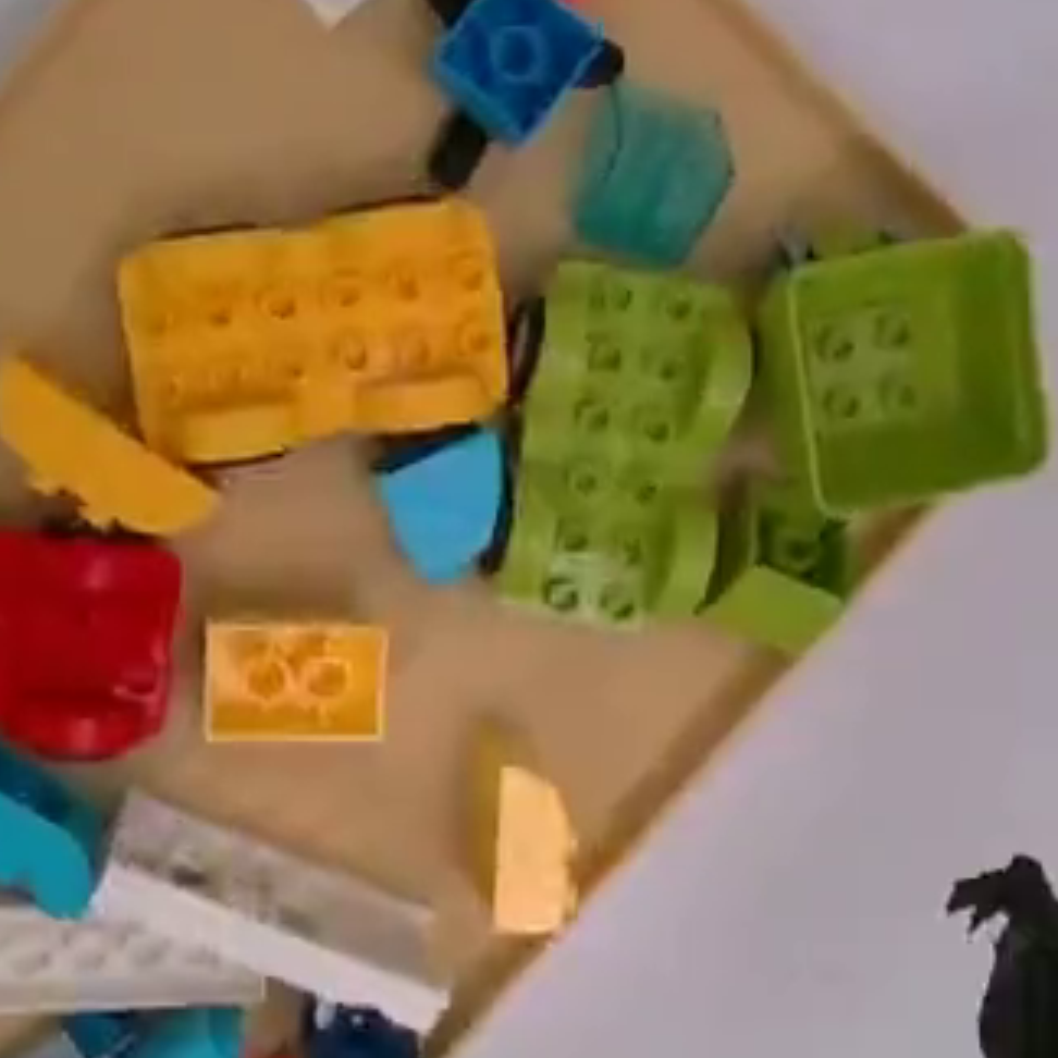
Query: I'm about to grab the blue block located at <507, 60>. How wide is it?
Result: 0.032 meters
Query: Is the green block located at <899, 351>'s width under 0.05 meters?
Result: No
